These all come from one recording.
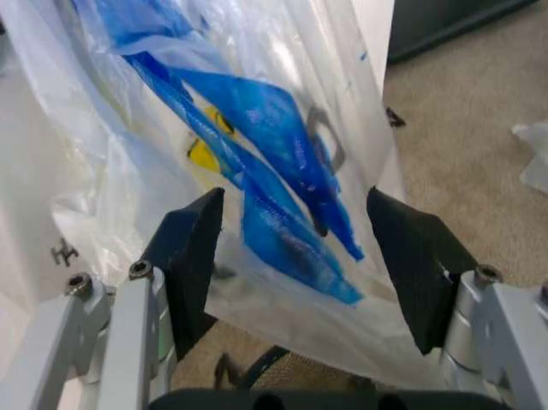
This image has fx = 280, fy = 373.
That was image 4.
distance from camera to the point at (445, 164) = 638 millimeters
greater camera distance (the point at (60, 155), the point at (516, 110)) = the point at (516, 110)
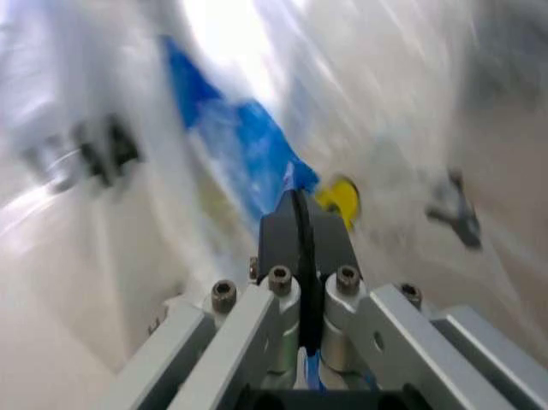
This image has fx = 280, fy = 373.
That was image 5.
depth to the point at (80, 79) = 183 millimeters
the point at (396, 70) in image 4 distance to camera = 866 millimeters
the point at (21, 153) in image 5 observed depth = 183 millimeters
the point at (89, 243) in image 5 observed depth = 215 millimeters
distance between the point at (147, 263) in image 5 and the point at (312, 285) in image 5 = 192 millimeters
